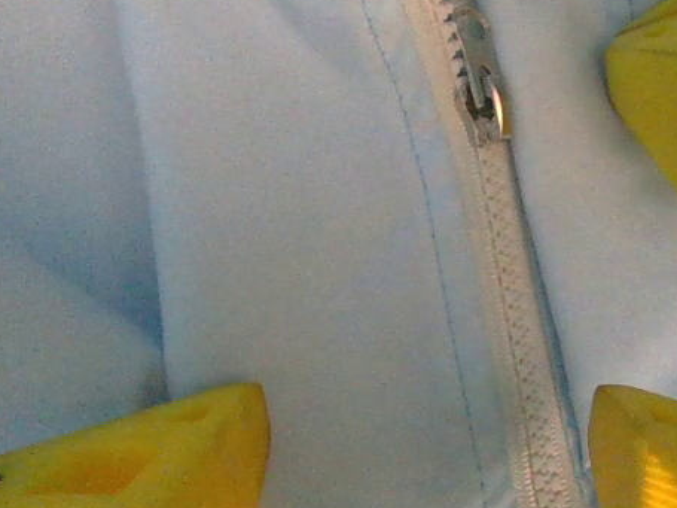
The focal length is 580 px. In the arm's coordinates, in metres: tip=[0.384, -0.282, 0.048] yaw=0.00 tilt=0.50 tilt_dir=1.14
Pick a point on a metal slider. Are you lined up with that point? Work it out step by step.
Metal slider: pixel (482, 93)
Going straight down, the gripper lands at: (415, 396)
Gap right in the picture ≈ 0.012 m
Gap up in the picture ≈ 0.054 m
Picture right, in the arm's axes = (cos(yaw), sin(yaw)) = (cos(0.00), sin(0.00)) = (1.000, 0.000)
Picture up, in the arm's axes = (-sin(yaw), cos(yaw)) = (0.000, 1.000)
Move = gap right × picture right + gap up × picture up = 0.012 × (1.000, 0.000) + 0.054 × (0.000, 1.000) = (0.012, 0.054) m
Target = tip + move = (0.384, -0.282) + (0.012, 0.054) = (0.396, -0.228) m
Length of the move = √(0.012² + 0.054²) = 0.055 m
Lined up (within 0.02 m)? 0.055 ≥ 0.02, so no
